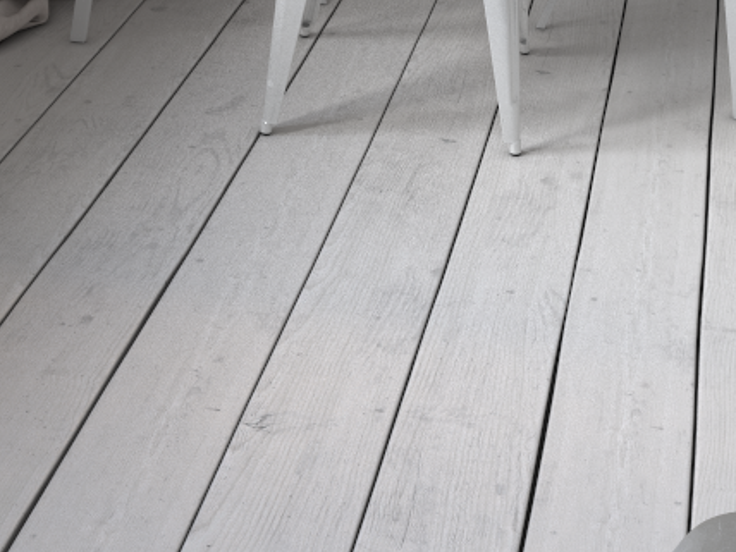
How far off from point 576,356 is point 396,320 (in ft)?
0.78

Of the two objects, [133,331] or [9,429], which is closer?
[9,429]

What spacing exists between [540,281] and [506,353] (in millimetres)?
186

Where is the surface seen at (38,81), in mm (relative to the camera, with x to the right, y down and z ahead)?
(-537, -315, 2542)

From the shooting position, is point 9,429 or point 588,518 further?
point 9,429

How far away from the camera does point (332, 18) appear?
281cm

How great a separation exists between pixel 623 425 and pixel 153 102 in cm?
106

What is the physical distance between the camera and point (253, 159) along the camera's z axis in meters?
2.33

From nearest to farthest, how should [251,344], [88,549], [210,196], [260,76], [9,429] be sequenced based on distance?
[88,549] → [9,429] → [251,344] → [210,196] → [260,76]

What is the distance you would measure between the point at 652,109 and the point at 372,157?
0.50 metres

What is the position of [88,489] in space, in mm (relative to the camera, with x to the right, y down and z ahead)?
(-304, 233, 1661)

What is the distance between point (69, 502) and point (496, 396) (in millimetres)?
519

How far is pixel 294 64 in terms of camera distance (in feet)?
8.64

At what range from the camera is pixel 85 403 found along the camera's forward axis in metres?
1.79

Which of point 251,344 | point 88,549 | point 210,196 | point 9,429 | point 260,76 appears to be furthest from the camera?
point 260,76

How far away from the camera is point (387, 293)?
2.02 meters

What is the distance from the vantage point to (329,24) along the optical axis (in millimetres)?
2781

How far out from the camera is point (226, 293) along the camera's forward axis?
201 cm

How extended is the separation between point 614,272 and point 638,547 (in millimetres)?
563

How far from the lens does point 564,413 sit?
5.91 ft

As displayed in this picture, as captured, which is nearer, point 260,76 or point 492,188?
point 492,188

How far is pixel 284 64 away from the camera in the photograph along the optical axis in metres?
2.35

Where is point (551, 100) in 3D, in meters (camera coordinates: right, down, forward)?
(0.30, -0.29, 2.54)
